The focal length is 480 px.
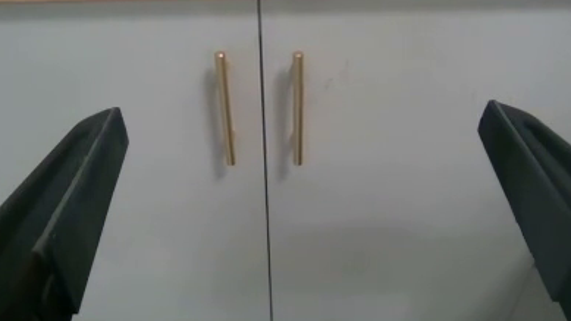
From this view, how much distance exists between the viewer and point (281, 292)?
768 millimetres

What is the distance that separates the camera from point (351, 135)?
1.876 ft

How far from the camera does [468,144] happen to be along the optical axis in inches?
22.98

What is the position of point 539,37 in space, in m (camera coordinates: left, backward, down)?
(-0.261, -0.495, -0.127)

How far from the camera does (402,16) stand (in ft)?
1.562

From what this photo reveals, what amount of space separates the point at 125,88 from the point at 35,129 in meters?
0.131

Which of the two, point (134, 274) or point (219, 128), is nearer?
point (219, 128)

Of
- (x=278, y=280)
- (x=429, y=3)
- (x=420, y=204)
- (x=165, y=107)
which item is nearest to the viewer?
(x=429, y=3)

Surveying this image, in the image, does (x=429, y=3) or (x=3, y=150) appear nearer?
(x=429, y=3)

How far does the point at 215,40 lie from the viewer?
0.489 m

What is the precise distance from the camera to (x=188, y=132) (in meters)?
0.563

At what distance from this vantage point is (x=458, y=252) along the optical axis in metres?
0.712

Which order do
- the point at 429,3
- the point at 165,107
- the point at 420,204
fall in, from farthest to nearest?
the point at 420,204
the point at 165,107
the point at 429,3

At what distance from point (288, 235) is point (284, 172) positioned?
11.9 cm

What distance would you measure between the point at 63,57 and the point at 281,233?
0.362 m

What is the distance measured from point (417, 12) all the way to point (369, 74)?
0.080m

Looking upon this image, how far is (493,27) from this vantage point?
48.6cm

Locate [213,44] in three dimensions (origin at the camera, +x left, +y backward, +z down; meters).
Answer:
(0.076, -0.491, -0.121)

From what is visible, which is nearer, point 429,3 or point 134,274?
point 429,3

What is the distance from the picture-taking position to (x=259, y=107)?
21.36 inches

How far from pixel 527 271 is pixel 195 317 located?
20.88 inches

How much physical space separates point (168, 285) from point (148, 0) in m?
0.457

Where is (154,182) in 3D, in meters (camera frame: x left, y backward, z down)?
(0.169, -0.612, 0.028)
